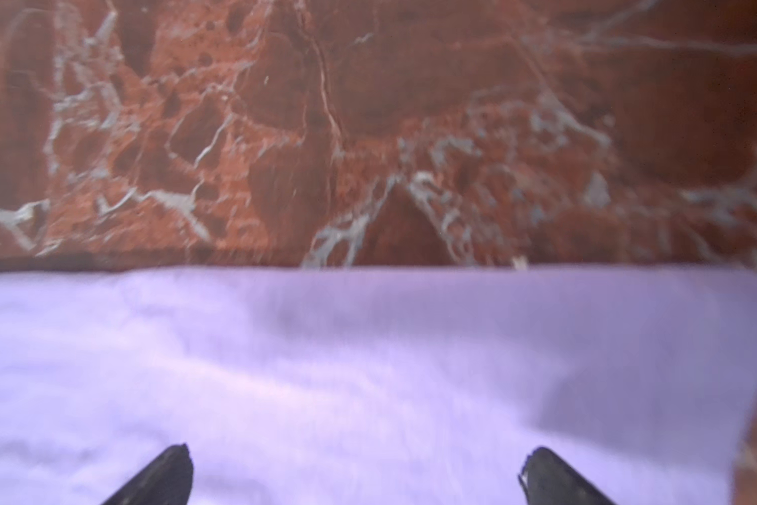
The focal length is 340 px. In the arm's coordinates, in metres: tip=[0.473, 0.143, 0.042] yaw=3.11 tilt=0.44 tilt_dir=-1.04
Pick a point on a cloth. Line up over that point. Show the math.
Cloth: at (360, 398)
Where the gripper would land: (369, 411)
Gap right in the picture ≈ -0.003 m
Gap up in the picture ≈ 0.004 m
Picture right, in the arm's axes = (cos(yaw), sin(yaw)) = (cos(3.11), sin(3.11)) = (-1.000, 0.032)
Picture up, in the arm's axes = (-sin(yaw), cos(yaw)) = (-0.032, -1.000)
Move = gap right × picture right + gap up × picture up = -0.003 × (-1.000, 0.032) + 0.004 × (-0.032, -1.000) = (0.003, -0.004) m
Goal = tip + move = (0.473, 0.143) + (0.003, -0.004) = (0.476, 0.139) m
Distance to move = √(0.003² + (-0.004)²) = 0.005 m
Lined up before the move (within 0.02 m)? 0.005 < 0.02, so yes
